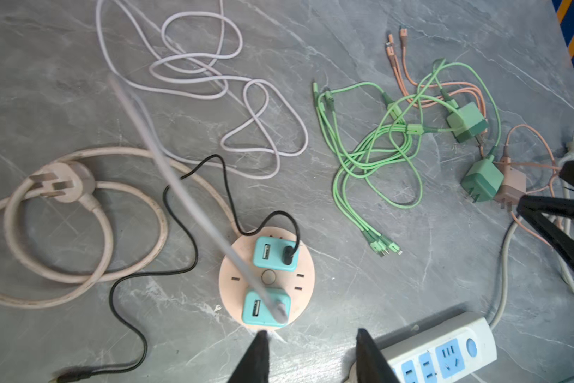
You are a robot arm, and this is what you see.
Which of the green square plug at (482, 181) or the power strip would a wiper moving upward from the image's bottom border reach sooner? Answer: the power strip
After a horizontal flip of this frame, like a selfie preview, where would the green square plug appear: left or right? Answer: left
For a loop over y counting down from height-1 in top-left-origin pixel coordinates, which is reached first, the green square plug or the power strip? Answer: the power strip
